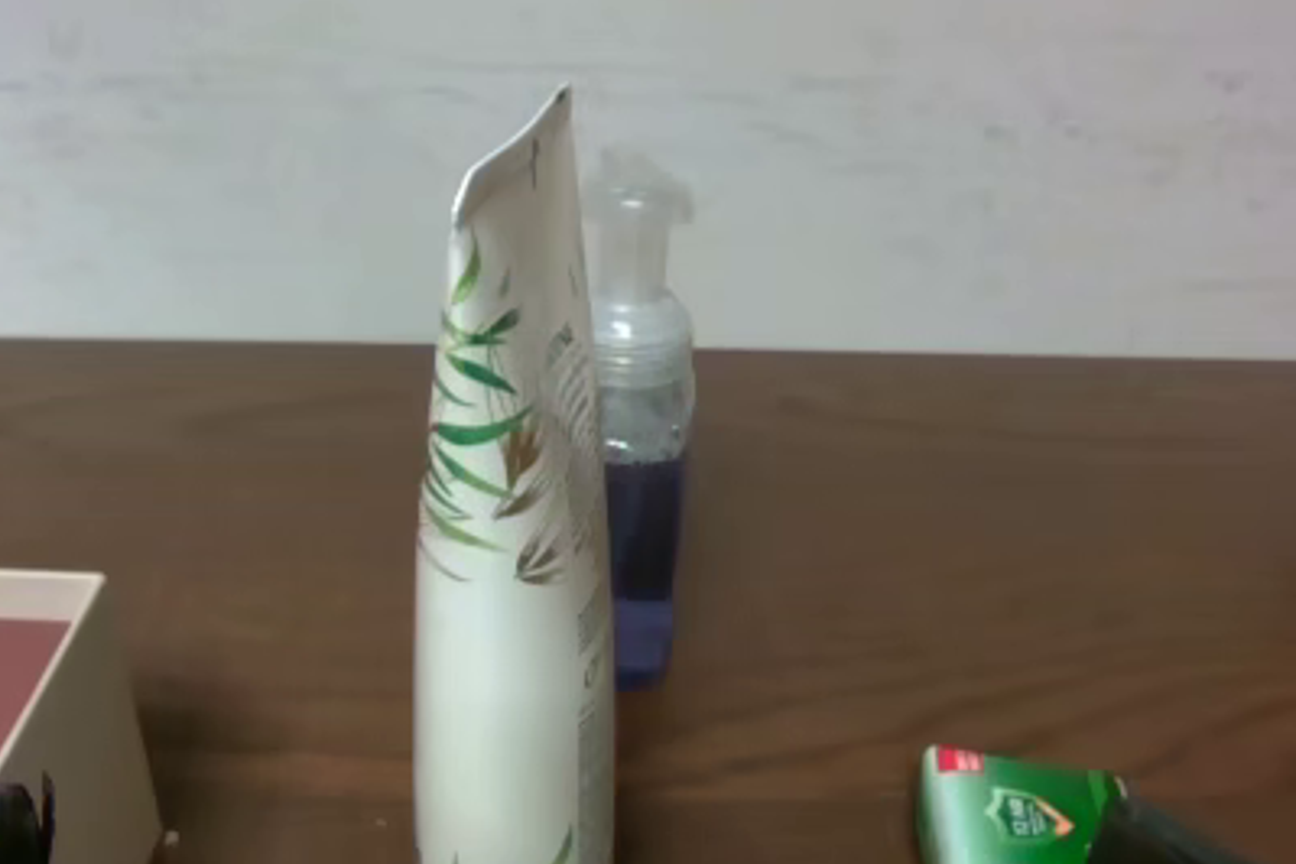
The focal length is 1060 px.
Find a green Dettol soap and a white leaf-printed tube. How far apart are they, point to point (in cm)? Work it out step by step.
Green Dettol soap: pixel (1011, 810), depth ~ 29.0 cm
White leaf-printed tube: pixel (514, 579), depth ~ 20.1 cm
Difference across the image ~ 15.2 cm
Depth difference = 29.0 - 20.1 = 8.9 cm
Distance = sqrt(difference across the image**2 + depth difference**2) = sqrt(15.2**2 + 8.9**2) = 17.6 cm
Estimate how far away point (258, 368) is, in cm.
57.2
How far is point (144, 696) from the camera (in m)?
0.353
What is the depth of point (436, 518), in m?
0.198
